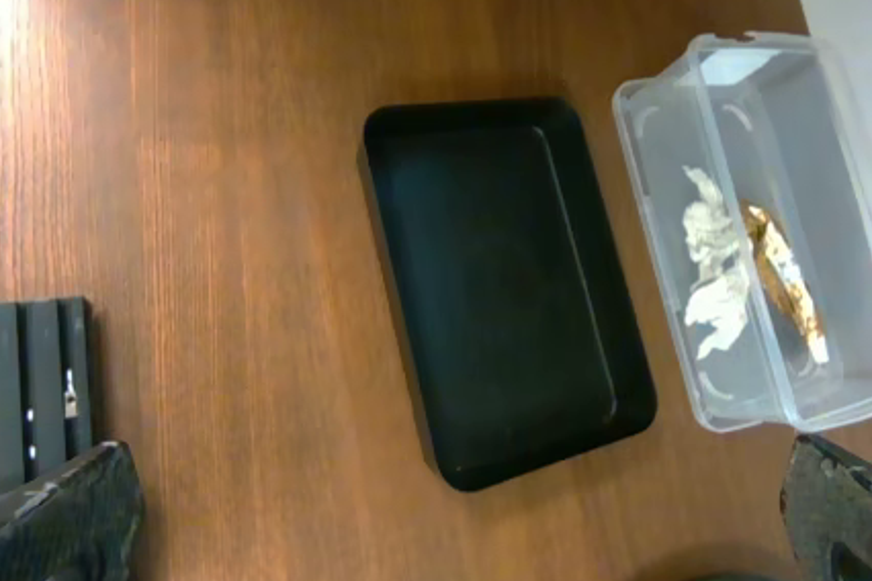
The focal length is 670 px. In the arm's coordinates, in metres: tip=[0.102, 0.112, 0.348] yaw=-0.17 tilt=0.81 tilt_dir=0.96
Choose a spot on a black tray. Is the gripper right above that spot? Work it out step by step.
Black tray: at (510, 299)
Going straight down, the gripper lands at: (231, 423)
Gap right in the picture ≈ 0.201 m
Gap up in the picture ≈ 0.095 m
Picture right, in the arm's axes = (cos(yaw), sin(yaw)) = (cos(-0.17), sin(-0.17)) = (0.986, -0.169)
Picture up, in the arm's axes = (-sin(yaw), cos(yaw)) = (0.169, 0.986)
Move = gap right · picture right + gap up · picture up = 0.201 · (0.986, -0.169) + 0.095 · (0.169, 0.986) = (0.214, 0.060) m
Goal = tip + move = (0.102, 0.112) + (0.214, 0.060) = (0.316, 0.172) m
Distance to move = √(0.214² + 0.060²) = 0.222 m
Lined up (within 0.02 m)? 0.222 ≥ 0.02, so no
